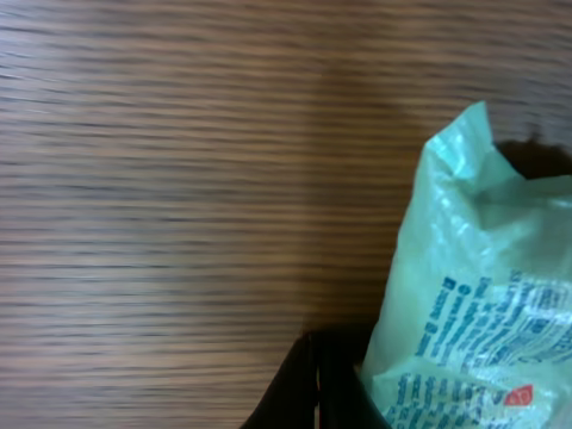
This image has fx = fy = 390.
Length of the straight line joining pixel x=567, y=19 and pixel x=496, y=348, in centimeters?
7 cm
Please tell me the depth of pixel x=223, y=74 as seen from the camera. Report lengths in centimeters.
7 cm
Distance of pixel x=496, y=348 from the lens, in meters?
0.08 m
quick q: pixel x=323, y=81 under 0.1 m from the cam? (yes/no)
Yes
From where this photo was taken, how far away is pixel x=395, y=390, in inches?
3 in
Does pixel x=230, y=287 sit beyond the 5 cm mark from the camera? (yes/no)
Yes
